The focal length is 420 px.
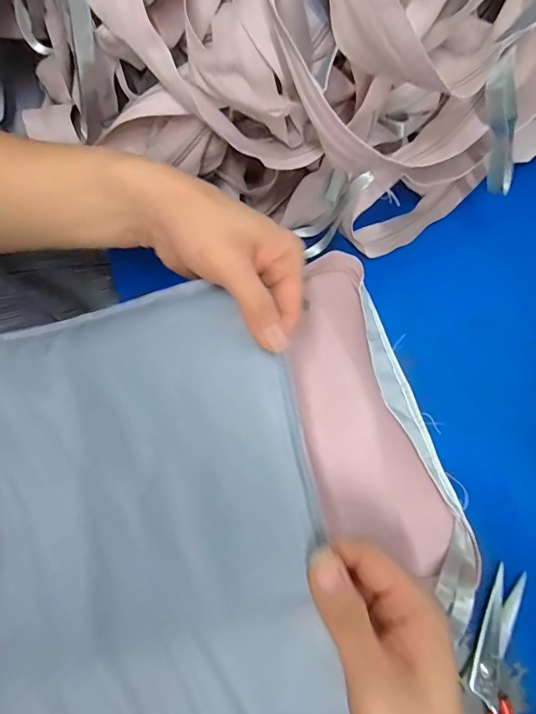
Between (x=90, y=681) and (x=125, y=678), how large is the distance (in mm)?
19

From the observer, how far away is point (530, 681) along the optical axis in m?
0.392

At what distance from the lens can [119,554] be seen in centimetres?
26.4

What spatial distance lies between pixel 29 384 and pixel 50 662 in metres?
0.166

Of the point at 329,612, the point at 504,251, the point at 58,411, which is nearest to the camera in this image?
the point at 329,612

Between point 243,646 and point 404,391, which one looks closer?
point 243,646

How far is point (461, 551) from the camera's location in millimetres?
330

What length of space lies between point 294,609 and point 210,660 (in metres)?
0.063

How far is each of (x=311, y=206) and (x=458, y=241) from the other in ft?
0.797

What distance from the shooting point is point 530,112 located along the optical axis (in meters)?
0.340

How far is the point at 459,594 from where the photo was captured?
31.1 cm

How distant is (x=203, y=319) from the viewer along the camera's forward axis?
279mm

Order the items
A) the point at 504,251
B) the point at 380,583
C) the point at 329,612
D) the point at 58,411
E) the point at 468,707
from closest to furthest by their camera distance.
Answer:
1. the point at 329,612
2. the point at 380,583
3. the point at 58,411
4. the point at 468,707
5. the point at 504,251

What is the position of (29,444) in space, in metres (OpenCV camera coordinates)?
(-0.152, 0.056, 0.268)

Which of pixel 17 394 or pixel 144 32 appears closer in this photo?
pixel 144 32

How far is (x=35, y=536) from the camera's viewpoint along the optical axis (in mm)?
254

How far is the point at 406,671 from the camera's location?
0.202 meters

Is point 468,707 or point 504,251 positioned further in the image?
point 504,251

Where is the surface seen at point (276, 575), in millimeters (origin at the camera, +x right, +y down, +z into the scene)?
(5, 132, 250)

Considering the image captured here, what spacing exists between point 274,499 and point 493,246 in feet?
1.439

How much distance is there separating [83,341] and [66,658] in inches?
7.55

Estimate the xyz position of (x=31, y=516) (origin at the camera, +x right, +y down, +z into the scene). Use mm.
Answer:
(-145, 98, 256)

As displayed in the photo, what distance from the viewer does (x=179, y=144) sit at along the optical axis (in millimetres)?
316
